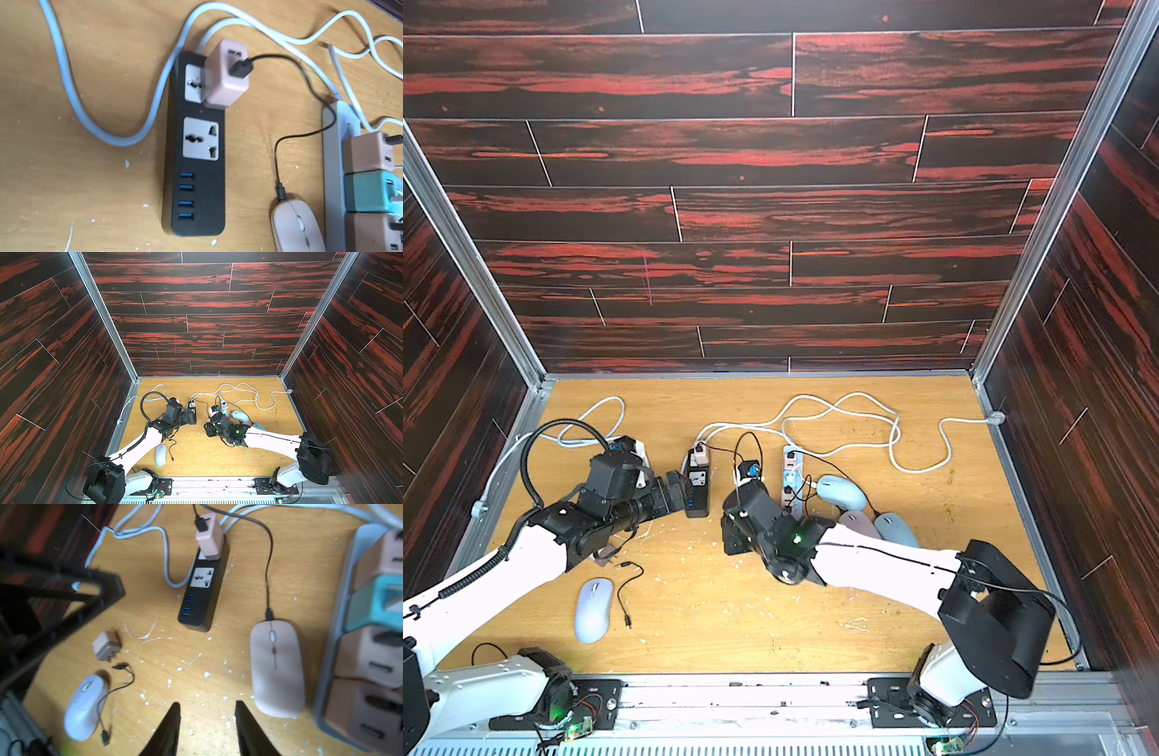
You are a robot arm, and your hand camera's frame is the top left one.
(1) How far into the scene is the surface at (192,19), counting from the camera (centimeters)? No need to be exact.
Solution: 28 centimeters
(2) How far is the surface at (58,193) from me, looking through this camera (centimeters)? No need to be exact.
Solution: 19 centimeters
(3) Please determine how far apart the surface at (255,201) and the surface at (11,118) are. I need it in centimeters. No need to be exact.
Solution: 23 centimeters
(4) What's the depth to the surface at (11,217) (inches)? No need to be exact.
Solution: 7 inches
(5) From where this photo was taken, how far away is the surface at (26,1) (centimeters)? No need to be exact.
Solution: 22 centimeters
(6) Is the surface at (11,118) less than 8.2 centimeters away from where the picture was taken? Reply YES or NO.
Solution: NO
